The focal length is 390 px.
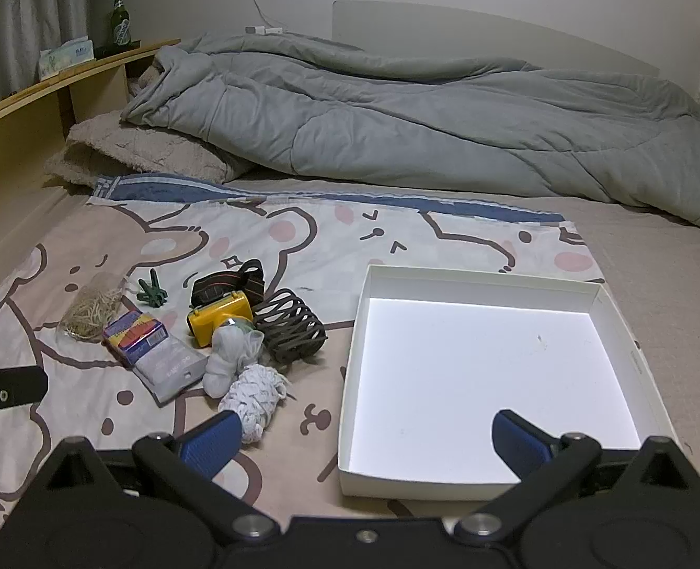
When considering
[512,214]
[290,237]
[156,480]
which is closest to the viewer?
[156,480]

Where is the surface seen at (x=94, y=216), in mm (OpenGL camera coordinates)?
(-510, 145, -651)

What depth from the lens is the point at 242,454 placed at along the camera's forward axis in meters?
0.322

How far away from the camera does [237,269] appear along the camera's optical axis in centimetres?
55.9

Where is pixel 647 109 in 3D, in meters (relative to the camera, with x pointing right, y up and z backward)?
(0.900, 0.571, -0.848)

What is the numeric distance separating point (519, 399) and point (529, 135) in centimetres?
63.1

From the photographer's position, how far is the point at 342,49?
0.964m

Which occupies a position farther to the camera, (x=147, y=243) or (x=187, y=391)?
(x=147, y=243)

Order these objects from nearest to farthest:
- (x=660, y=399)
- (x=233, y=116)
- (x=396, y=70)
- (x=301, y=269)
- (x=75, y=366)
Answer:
1. (x=660, y=399)
2. (x=75, y=366)
3. (x=301, y=269)
4. (x=233, y=116)
5. (x=396, y=70)

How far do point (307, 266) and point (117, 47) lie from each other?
109.1 cm

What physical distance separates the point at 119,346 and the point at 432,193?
25.10 inches

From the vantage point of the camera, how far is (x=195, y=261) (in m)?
0.575

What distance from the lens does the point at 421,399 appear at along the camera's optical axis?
374 millimetres

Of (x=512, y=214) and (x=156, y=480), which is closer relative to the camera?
(x=156, y=480)

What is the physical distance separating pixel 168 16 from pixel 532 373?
5.163 ft

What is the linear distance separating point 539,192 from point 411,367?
0.588 meters

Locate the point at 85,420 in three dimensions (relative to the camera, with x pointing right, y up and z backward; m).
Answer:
(-0.290, -0.139, -0.334)

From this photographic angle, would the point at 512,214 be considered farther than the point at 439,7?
No

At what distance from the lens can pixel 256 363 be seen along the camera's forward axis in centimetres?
37.9

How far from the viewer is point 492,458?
1.033ft

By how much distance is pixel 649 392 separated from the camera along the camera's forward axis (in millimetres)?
312

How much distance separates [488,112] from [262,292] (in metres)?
0.657

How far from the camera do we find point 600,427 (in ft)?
1.076
